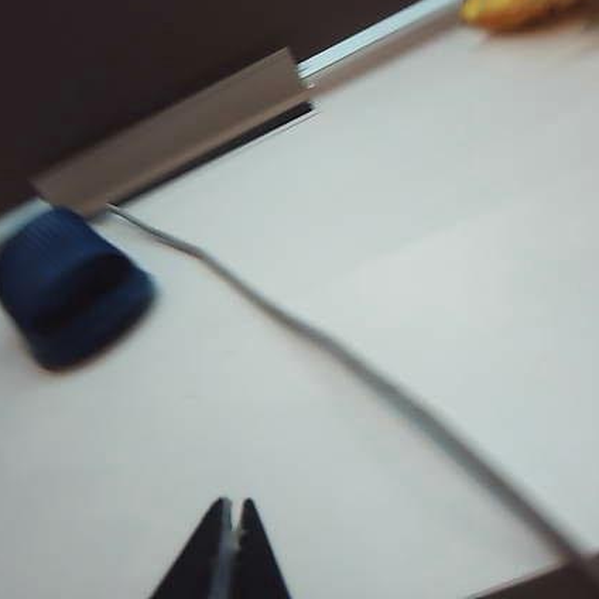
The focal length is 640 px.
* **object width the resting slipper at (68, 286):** 3.9 inches
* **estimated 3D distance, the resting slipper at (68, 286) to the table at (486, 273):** 13.1 inches
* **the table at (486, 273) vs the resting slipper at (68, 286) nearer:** the table
